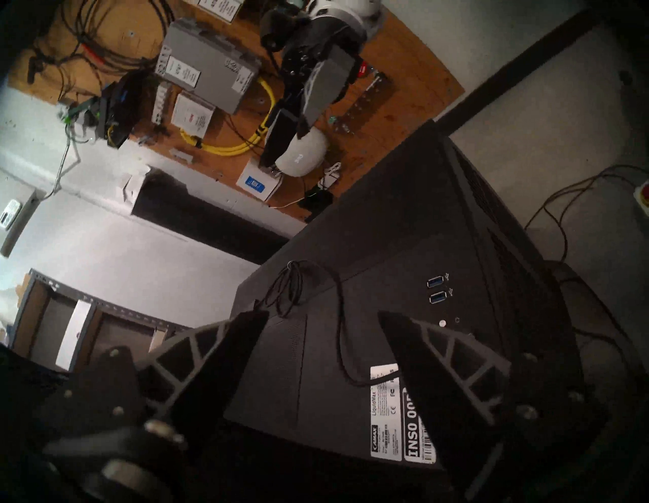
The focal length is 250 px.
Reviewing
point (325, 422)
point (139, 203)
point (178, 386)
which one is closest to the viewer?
point (178, 386)

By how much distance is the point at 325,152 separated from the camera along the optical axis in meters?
1.199

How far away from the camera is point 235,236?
1713mm

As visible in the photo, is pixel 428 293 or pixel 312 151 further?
pixel 312 151

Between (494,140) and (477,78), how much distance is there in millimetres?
293

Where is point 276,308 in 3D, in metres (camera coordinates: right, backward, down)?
(-0.079, -0.414, 0.101)

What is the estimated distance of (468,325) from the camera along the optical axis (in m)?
0.156

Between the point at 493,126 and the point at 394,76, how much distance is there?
0.479 metres

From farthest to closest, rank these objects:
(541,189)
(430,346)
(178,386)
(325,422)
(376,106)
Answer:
(376,106), (541,189), (325,422), (430,346), (178,386)

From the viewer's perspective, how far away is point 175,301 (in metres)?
1.527

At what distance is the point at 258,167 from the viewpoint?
1320 mm

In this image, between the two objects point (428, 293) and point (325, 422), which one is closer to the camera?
point (428, 293)

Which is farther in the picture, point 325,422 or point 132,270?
point 132,270

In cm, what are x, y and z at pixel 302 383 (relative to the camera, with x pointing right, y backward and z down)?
(-2.3, -27.9, 15.8)

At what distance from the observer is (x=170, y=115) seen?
3.559 feet

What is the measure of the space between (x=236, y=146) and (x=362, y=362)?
1.323 m

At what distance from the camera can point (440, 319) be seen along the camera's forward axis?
176 millimetres

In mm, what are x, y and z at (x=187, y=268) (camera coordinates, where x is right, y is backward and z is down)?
(-945, -1666, 133)

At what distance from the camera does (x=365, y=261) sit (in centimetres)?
27.5

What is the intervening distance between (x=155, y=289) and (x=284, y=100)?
5.353ft

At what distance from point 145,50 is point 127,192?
2.803 ft

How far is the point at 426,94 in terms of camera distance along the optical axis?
3.308ft

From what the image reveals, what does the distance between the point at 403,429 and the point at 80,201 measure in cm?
212.8
